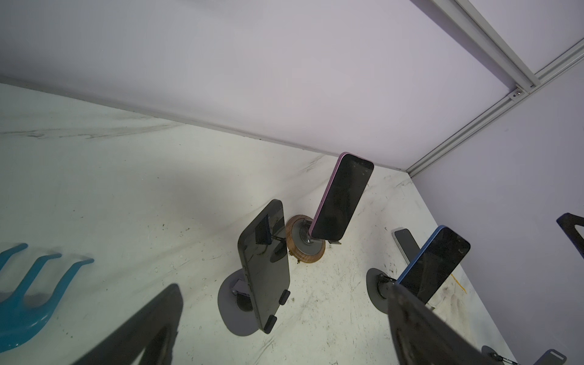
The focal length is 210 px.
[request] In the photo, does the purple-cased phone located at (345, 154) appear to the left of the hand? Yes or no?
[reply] no
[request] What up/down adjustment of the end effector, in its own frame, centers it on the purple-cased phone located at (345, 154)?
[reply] down by 2.2 centimeters
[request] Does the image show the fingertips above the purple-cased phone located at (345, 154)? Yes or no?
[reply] no
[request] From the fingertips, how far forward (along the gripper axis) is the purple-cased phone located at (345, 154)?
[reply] 23.5 centimeters
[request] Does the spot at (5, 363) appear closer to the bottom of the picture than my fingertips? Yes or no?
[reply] yes
